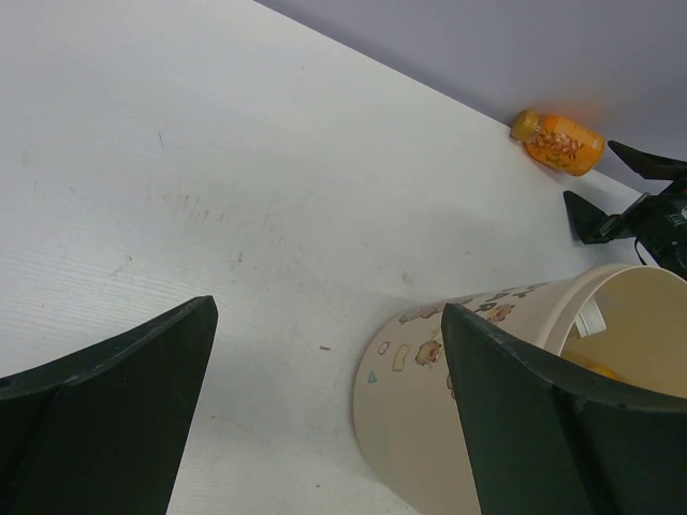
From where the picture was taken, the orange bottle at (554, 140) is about 569 millimetres away.
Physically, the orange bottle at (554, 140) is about 122 millimetres in length.
